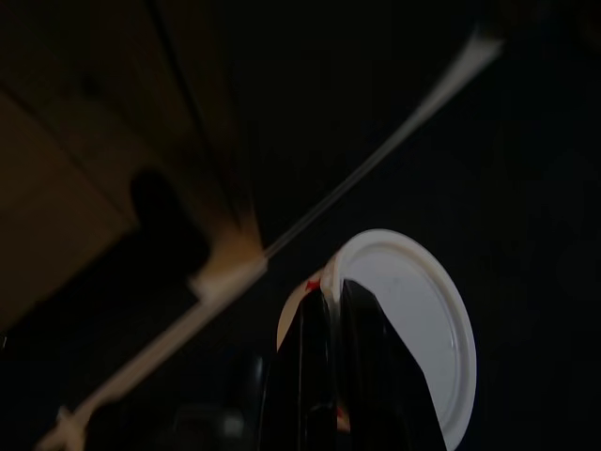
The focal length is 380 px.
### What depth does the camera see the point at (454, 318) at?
5.7 inches

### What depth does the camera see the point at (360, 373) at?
2.9 inches

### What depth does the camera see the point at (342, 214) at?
27.4 inches

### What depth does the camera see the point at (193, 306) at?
25.5 inches

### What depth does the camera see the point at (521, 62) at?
33.5 inches

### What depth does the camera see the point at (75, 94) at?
33.1 inches

